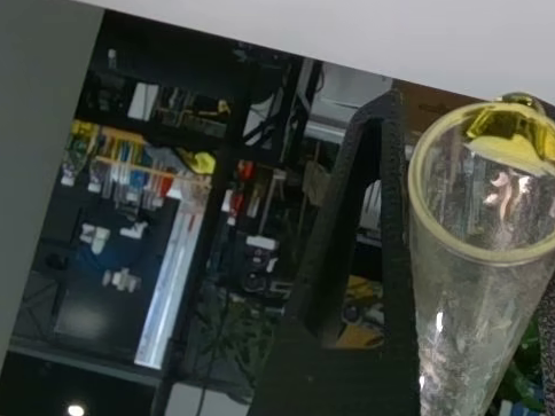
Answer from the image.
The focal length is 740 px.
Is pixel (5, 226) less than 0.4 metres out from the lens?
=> no
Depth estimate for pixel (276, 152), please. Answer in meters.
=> ~2.2 metres
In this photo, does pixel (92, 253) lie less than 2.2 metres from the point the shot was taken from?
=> no
